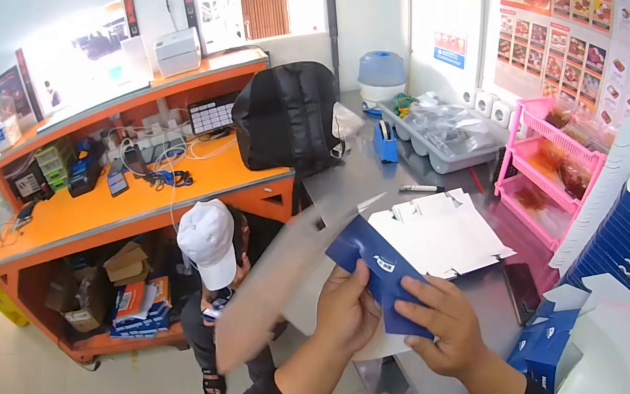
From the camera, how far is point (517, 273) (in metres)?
0.845

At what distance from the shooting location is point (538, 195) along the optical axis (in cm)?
80.4

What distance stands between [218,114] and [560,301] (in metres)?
1.356

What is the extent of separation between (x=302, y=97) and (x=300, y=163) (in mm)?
222

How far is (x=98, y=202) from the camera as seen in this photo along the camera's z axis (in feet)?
3.295

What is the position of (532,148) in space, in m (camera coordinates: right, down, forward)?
(0.667, -0.153, 0.768)

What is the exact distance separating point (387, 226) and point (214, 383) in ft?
3.637

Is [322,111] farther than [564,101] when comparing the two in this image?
Yes

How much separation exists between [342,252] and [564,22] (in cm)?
89.1

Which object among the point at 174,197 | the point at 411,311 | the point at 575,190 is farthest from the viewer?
the point at 174,197

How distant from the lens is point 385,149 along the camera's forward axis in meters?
1.045

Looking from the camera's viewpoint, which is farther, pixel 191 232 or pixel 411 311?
pixel 191 232

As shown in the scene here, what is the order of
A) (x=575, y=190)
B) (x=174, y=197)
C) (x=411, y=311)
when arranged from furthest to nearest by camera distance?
1. (x=174, y=197)
2. (x=575, y=190)
3. (x=411, y=311)

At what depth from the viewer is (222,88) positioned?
1.316 meters

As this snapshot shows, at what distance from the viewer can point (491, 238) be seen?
27.10 inches

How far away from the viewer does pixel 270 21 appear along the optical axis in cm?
253.4

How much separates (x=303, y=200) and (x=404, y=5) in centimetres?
108.4

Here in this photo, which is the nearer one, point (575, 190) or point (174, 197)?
point (575, 190)

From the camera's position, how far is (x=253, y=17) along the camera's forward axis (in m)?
2.485

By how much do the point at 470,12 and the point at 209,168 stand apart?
44.85 inches

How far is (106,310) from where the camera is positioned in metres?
1.387

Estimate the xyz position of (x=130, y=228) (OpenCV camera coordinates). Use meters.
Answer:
(-0.613, 0.102, 0.886)

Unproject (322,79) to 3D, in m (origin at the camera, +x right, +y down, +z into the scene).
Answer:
(0.026, -0.406, 1.009)
